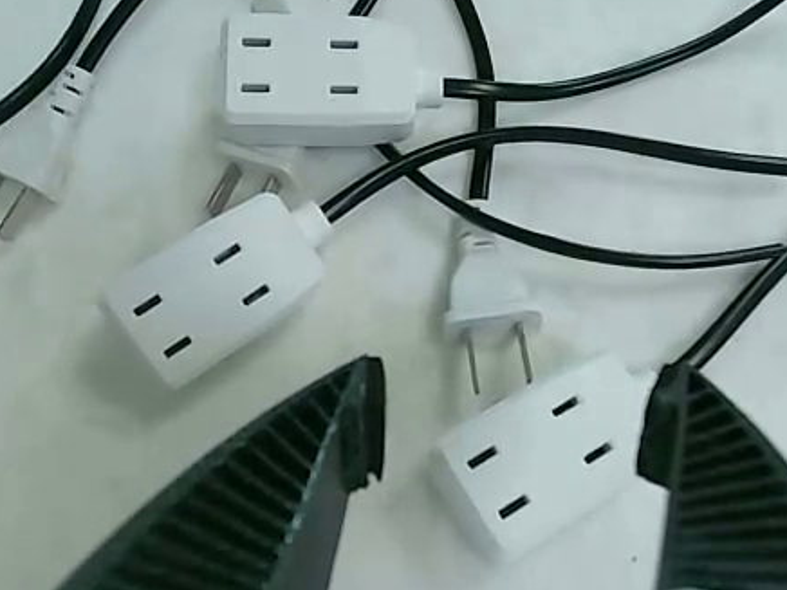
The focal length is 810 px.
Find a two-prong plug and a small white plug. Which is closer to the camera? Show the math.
Two-prong plug: pixel (491, 307), depth: about 19.8 cm
Small white plug: pixel (31, 157), depth: about 23.6 cm
Depths: 19.8 < 23.6
Closer: two-prong plug
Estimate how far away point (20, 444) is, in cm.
20.7
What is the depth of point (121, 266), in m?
0.224
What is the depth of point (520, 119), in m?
0.230
